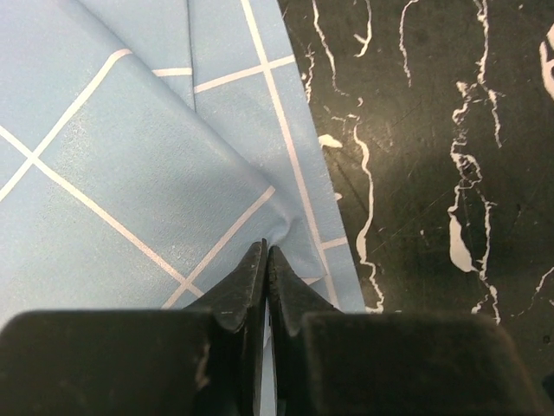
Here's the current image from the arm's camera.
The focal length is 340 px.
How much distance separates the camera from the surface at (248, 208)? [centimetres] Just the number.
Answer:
14.6
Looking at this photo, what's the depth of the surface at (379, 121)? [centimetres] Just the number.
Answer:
14.9
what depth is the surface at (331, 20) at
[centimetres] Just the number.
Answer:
14.5
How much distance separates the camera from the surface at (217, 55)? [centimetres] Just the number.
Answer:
14.6
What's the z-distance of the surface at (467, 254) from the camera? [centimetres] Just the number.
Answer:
15.3
